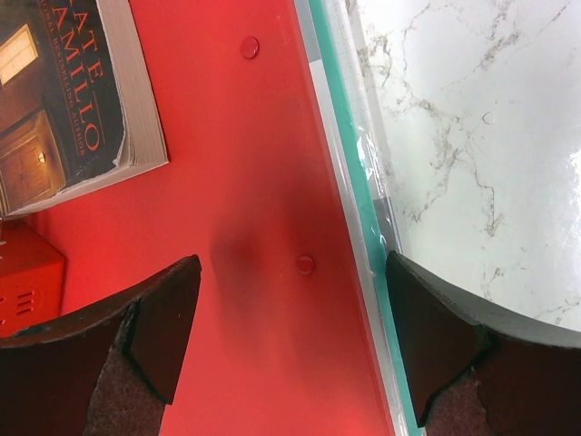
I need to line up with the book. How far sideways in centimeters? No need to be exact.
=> 10 centimeters left
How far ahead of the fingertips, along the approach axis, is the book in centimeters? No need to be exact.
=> 6 centimeters
